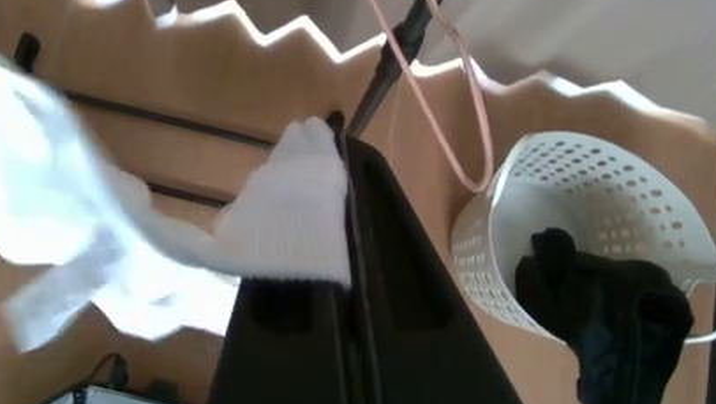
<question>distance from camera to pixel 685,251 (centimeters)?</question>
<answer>The depth is 115.3cm.</answer>
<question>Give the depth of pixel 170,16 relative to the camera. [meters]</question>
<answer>About 1.336m from the camera.</answer>
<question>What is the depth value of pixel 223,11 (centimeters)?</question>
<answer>136.7cm or so.</answer>
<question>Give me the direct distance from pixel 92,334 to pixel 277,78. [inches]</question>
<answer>Roughly 28.4in.</answer>
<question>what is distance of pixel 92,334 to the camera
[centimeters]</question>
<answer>It's 119.7cm away.</answer>
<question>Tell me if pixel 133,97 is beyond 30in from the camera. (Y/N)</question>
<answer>Y</answer>
